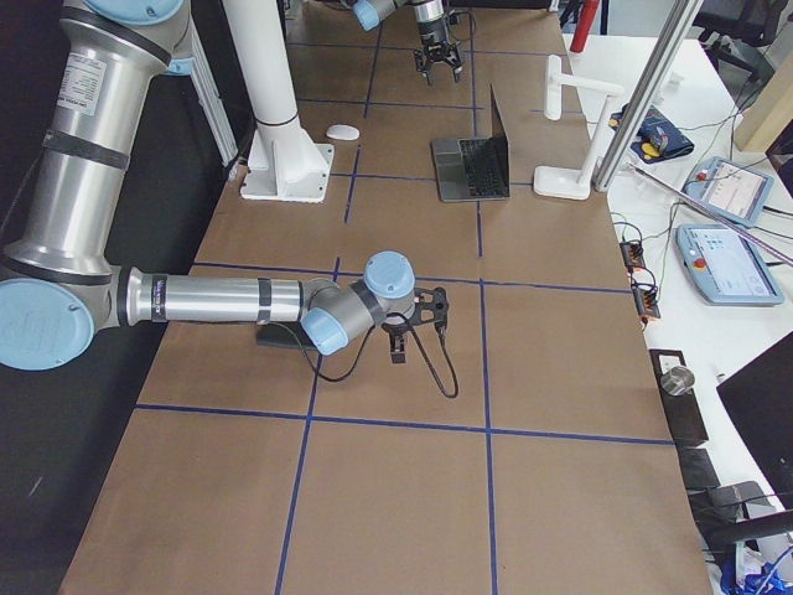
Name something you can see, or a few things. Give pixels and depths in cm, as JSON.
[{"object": "grey open laptop", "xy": [478, 167], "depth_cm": 149.5}, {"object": "aluminium frame post", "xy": [680, 19], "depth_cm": 101.8}, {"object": "white desk lamp", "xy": [553, 182], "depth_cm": 143.4}, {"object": "blue patterned pencil case", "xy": [659, 139], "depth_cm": 170.9}, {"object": "metal rod stand", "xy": [779, 252], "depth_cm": 138.8}, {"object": "black box with metal cylinder", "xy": [675, 379], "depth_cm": 108.3}]
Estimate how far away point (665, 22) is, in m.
1.063
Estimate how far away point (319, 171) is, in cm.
145.5
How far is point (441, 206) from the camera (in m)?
1.400
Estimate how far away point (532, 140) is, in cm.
158.5
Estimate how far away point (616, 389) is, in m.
1.060
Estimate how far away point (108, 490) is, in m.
0.936
